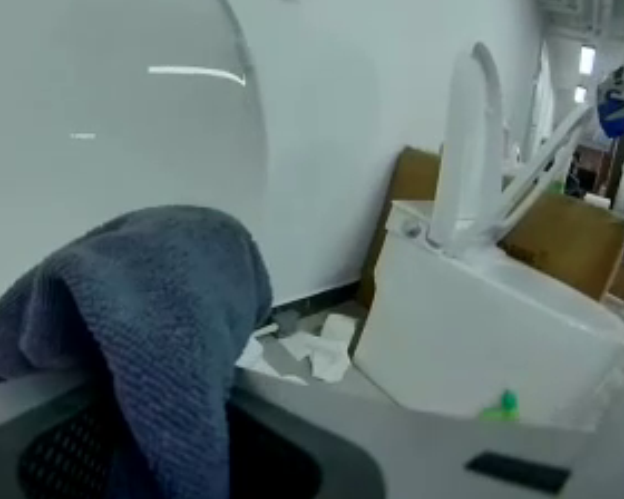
- How far off is the raised lid near (47, 108) from the cloth near (145, 328)? (in m) Return JSON.
- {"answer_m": 0.204}
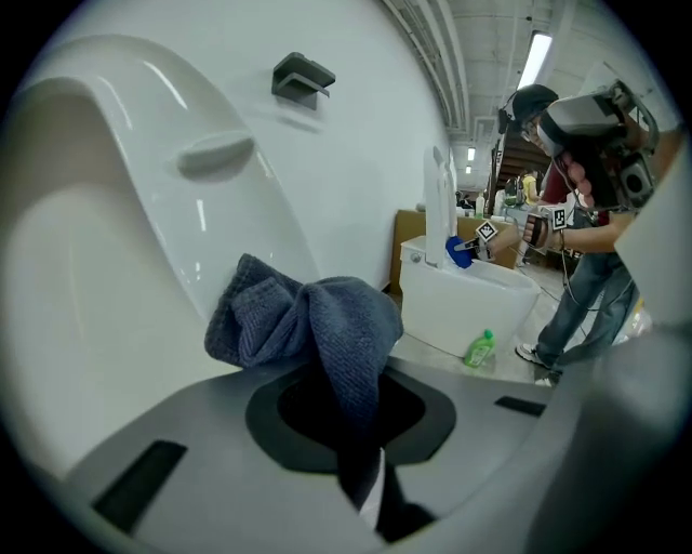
- How far off is the cloth near (315, 319) from the spot at pixel (482, 352)? (in m) Return JSON.
- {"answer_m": 0.857}
